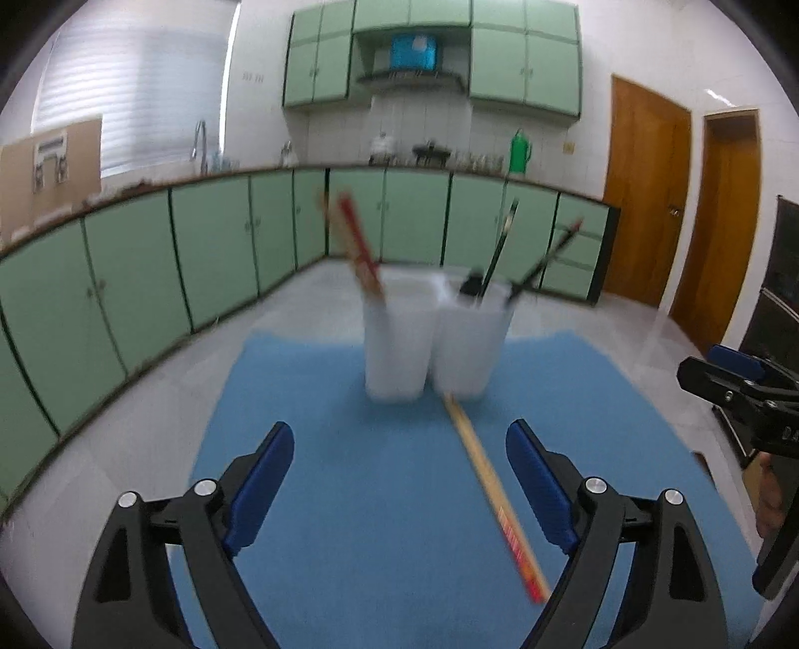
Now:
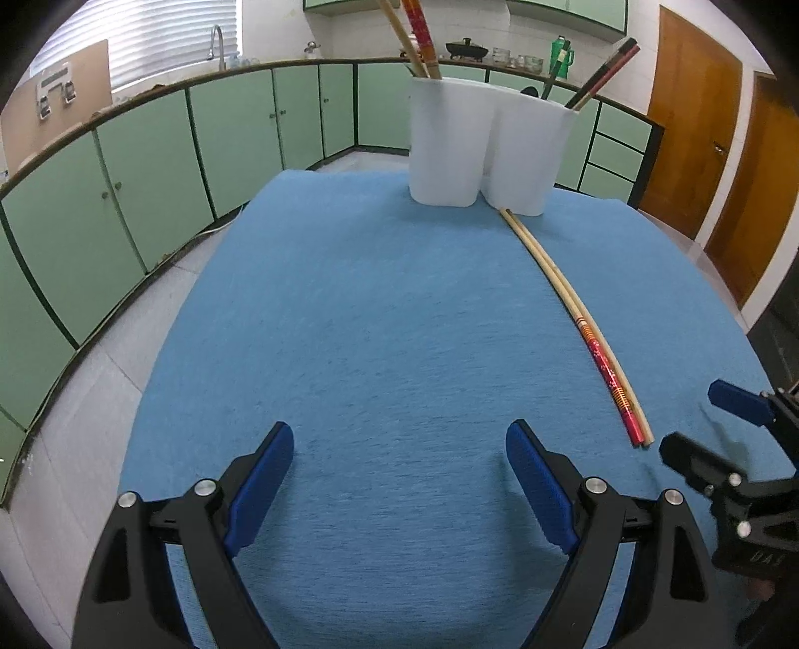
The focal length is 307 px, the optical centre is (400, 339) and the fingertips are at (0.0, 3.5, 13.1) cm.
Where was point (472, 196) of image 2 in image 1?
[419, 391]
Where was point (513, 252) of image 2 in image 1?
[452, 453]
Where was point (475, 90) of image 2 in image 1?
[416, 310]
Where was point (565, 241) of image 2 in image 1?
[505, 421]
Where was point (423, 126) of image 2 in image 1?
[375, 333]
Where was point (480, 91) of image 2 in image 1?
[421, 311]
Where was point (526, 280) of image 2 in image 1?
[460, 483]
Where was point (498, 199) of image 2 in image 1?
[444, 389]
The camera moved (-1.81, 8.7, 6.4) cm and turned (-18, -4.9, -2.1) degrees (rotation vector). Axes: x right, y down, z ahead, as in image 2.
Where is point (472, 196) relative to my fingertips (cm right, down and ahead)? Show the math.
In image 1: (419, 391)
Lens distortion: too large to triangulate
Depth by eye ≈ 26.4 cm
Right of the camera ≈ 6.9 cm
Down from the camera ≈ -13.6 cm
From the fingertips = (right, down, depth) - fingertips = (6.9, -13.6, 26.4) - (0.0, 3.5, 13.1) = (6.9, -17.1, 13.3) cm
Between the fingers? no
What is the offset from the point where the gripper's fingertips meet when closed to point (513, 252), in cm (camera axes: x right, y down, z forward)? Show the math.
In image 1: (452, 453)
Lens distortion: too large to triangulate
Depth by eye ≈ 22.4 cm
Right of the camera ≈ 8.9 cm
Down from the camera ≈ -6.9 cm
From the fingertips = (right, down, depth) - fingertips = (8.9, -6.9, 22.4) - (0.0, 3.5, 13.1) = (8.9, -10.4, 9.3) cm
Between the fingers? no
